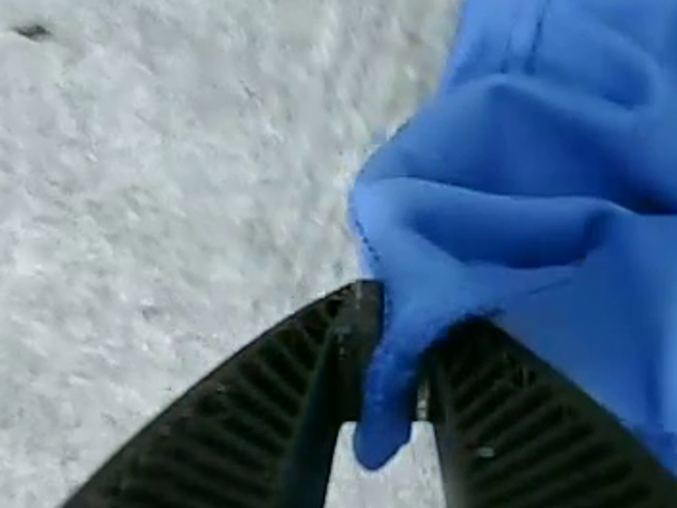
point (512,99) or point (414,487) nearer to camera point (512,99)
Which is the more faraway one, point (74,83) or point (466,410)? point (74,83)
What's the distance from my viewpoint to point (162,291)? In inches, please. 8.7
